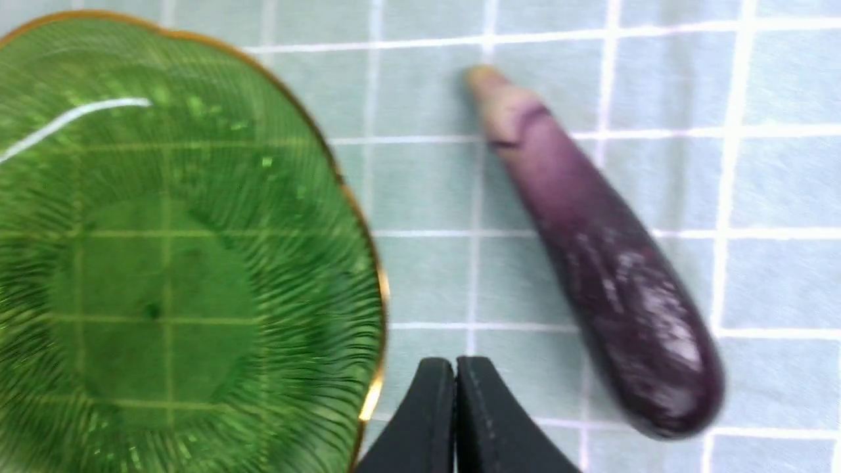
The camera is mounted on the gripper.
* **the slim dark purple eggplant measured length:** 14.0 cm
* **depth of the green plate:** 26.7 cm
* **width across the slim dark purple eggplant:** 3.4 cm
